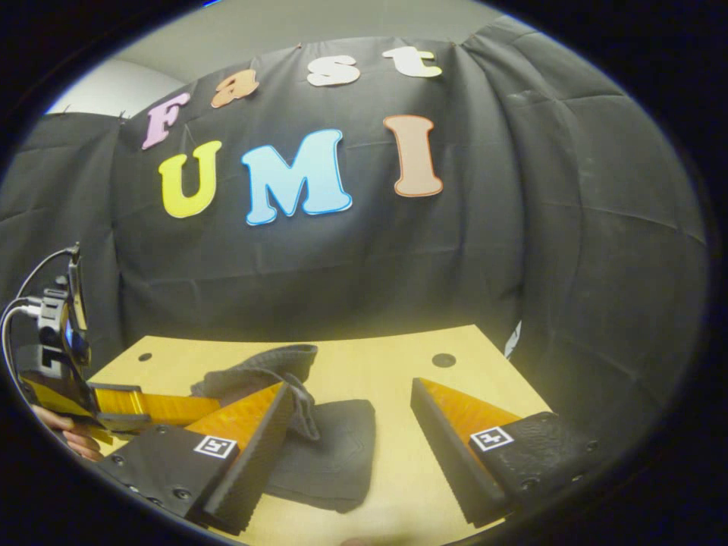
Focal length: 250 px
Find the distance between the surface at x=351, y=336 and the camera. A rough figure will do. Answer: approximately 77 cm
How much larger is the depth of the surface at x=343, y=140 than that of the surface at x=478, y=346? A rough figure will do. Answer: approximately 11 cm
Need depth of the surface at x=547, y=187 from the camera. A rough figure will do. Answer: approximately 52 cm
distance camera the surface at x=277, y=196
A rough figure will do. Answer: approximately 70 cm
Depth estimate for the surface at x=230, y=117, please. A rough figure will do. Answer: approximately 68 cm
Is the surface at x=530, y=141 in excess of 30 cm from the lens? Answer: yes
